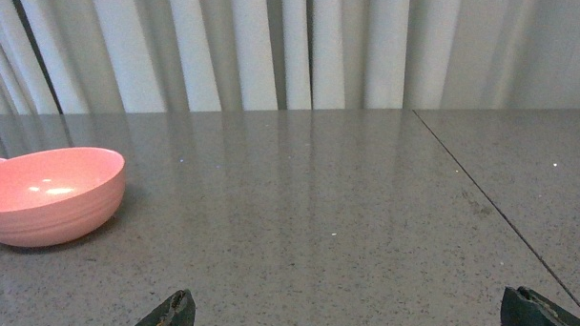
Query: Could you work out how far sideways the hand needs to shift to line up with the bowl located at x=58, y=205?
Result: About 7.8 inches left.
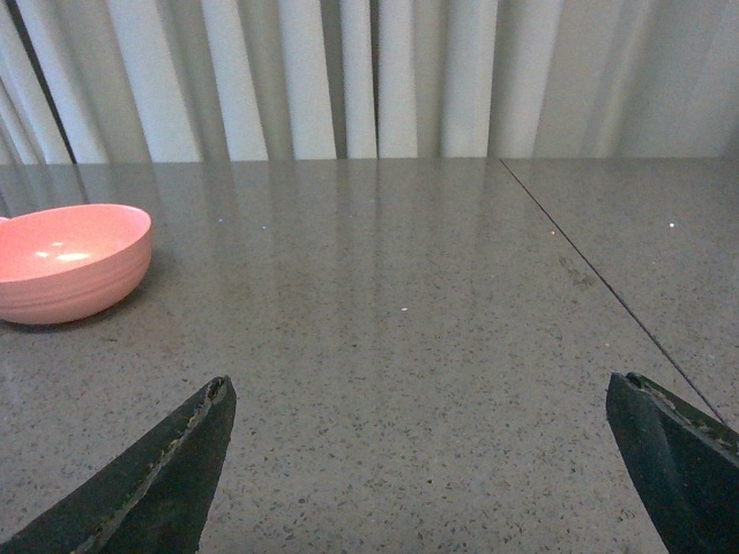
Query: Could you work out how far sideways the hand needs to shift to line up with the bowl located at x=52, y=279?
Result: About 8.1 inches left.
